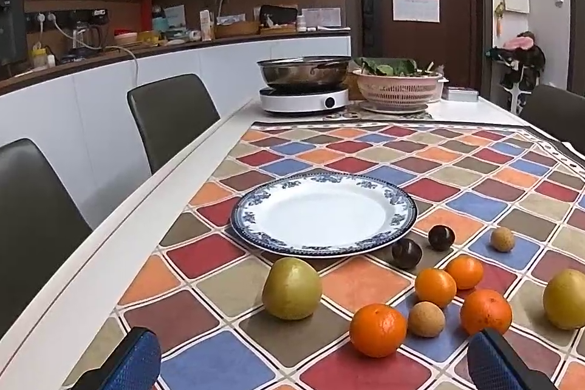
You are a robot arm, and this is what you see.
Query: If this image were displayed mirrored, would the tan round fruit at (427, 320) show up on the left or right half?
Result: left
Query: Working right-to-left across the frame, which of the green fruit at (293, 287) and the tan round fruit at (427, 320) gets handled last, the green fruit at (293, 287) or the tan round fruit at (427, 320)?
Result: the green fruit
